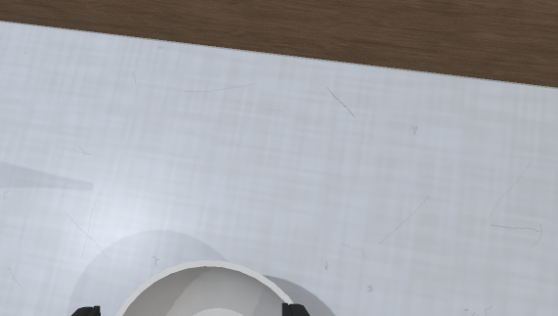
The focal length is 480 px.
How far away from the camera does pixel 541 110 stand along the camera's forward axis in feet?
0.976

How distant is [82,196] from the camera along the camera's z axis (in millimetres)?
287

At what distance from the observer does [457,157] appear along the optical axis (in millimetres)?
291

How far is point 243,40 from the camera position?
964 millimetres

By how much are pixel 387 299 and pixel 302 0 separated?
24.87 inches

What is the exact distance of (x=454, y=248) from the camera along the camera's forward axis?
0.911 feet

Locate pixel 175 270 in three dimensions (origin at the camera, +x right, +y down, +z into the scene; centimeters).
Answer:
(-5.2, 5.6, 23.3)

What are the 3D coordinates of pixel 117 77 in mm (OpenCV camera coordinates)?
(-106, -53, 307)

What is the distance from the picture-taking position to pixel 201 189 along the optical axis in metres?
0.287

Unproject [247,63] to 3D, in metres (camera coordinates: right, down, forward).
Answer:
(-0.021, -0.060, 0.308)

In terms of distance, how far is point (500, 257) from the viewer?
10.87 inches

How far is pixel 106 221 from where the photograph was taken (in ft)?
0.928

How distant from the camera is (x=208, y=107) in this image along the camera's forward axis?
301 millimetres
